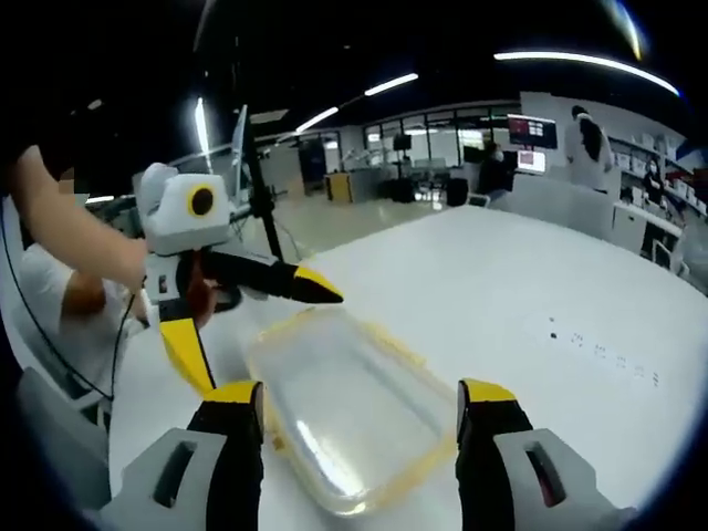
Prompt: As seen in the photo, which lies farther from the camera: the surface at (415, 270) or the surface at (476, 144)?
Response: My answer is the surface at (476, 144).

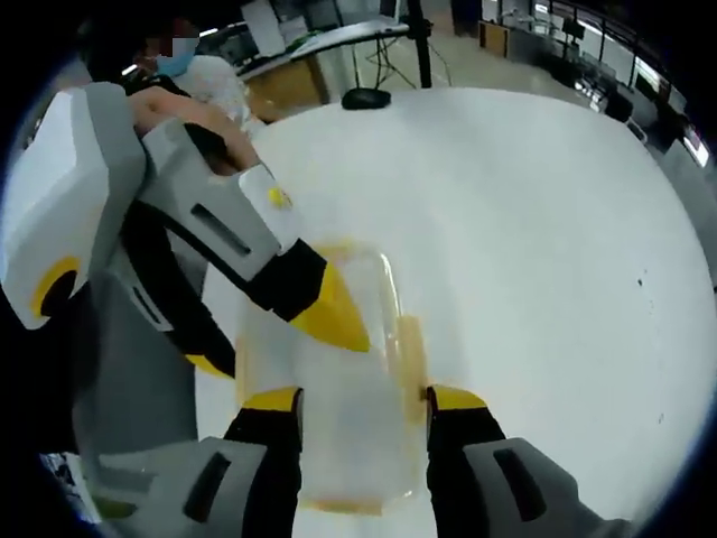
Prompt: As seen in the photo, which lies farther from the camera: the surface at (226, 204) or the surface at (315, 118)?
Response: My answer is the surface at (315, 118).

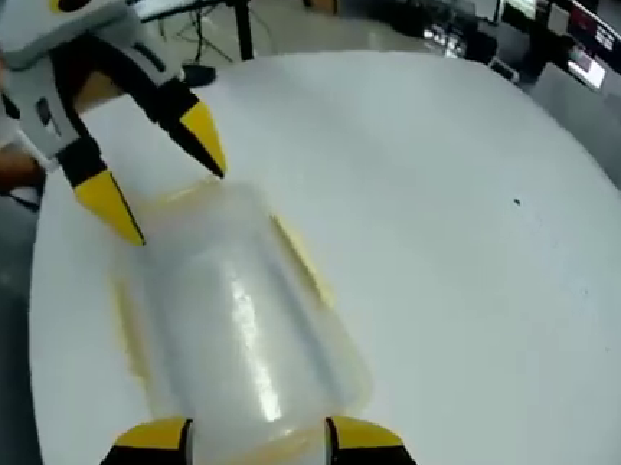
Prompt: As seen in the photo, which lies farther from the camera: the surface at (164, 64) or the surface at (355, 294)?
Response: My answer is the surface at (355, 294).

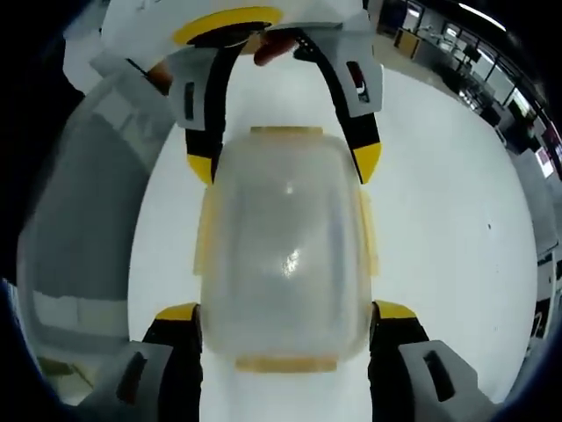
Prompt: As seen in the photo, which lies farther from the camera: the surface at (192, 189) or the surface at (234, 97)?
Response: My answer is the surface at (234, 97).

